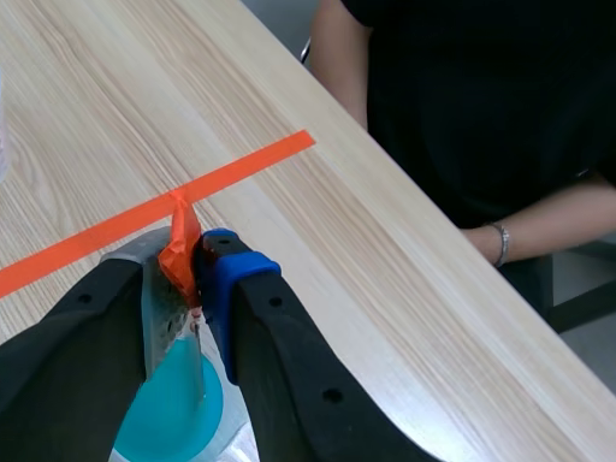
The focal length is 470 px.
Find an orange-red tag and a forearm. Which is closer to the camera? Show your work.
Orange-red tag: at (175, 259), depth ~ 11.1 cm
Forearm: at (337, 36), depth ~ 63.8 cm
Depths: 11.1 < 63.8
Answer: orange-red tag
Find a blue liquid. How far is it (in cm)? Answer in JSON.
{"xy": [166, 427], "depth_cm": 28.3}
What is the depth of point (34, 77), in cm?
42.9
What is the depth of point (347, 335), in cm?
38.1
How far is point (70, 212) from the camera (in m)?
0.373
